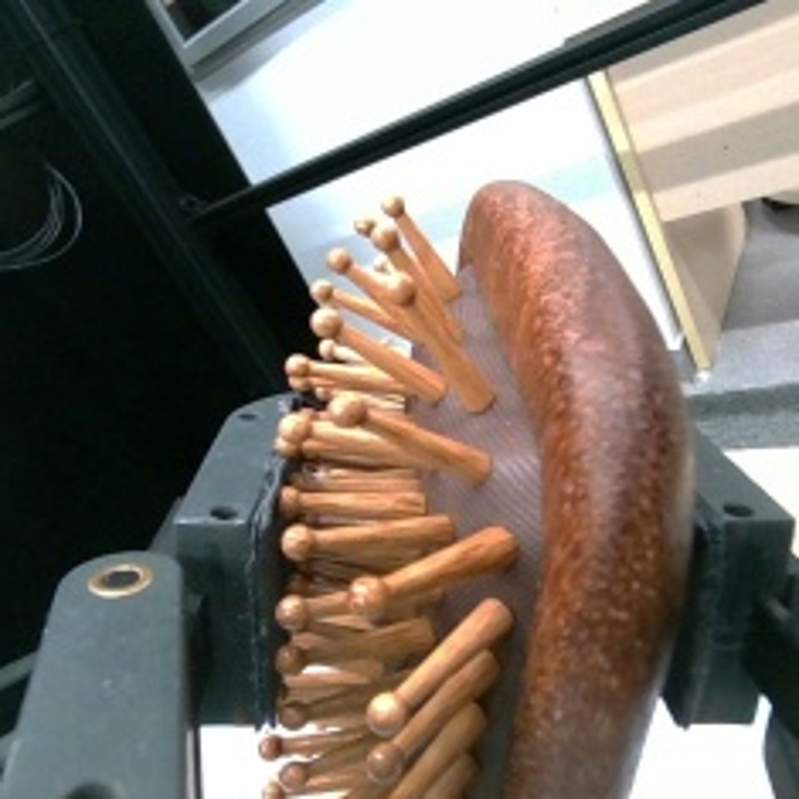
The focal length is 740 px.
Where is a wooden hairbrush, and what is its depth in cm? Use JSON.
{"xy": [487, 491], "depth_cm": 9.0}
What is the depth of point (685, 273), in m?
1.36
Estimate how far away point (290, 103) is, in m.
1.42
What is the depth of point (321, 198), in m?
1.55
